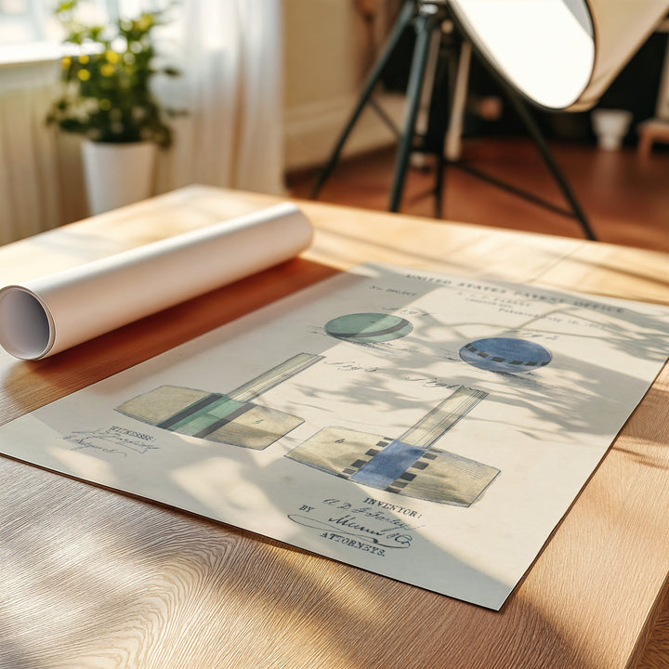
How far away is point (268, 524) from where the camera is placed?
549 millimetres

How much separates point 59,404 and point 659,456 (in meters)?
0.48

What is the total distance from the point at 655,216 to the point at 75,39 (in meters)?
2.16

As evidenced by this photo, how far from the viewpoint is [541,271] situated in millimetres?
1086

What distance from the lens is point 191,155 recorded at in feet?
9.65

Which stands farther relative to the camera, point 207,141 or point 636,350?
point 207,141

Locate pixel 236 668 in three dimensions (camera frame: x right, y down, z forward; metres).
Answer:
(-0.05, 0.17, 0.44)

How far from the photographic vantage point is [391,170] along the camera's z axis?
3.99 meters

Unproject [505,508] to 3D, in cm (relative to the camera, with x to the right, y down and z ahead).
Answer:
(11, 11, 57)

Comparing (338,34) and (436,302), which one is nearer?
(436,302)

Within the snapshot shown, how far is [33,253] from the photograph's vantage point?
1.07 metres

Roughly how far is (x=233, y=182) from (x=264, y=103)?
299 millimetres

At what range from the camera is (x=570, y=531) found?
0.55m

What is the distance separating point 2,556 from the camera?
0.52m

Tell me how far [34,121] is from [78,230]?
1504 mm

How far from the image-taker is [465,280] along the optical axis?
104cm

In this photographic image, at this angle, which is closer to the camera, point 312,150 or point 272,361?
point 272,361

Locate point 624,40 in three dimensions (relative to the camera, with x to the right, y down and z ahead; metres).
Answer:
(0.23, -0.24, 0.70)

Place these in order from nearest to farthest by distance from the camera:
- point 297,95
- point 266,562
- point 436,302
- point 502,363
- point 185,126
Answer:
point 266,562
point 502,363
point 436,302
point 185,126
point 297,95

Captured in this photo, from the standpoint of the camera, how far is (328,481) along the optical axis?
1.95 feet

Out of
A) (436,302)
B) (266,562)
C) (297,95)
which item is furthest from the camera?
(297,95)

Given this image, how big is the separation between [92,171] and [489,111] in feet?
8.91

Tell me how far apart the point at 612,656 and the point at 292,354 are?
0.43 metres
